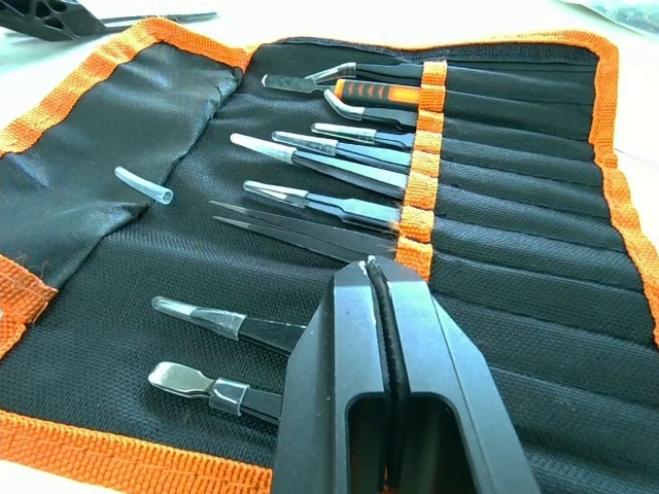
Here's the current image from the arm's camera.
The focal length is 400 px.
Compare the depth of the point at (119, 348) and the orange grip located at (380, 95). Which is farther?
The orange grip located at (380, 95)
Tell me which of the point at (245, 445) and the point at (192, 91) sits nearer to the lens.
The point at (245, 445)
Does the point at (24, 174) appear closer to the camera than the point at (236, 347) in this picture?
No
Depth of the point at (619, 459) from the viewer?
85 millimetres
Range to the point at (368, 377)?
59 millimetres
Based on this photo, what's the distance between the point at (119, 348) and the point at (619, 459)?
120 millimetres
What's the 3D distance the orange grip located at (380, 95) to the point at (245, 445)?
133 millimetres
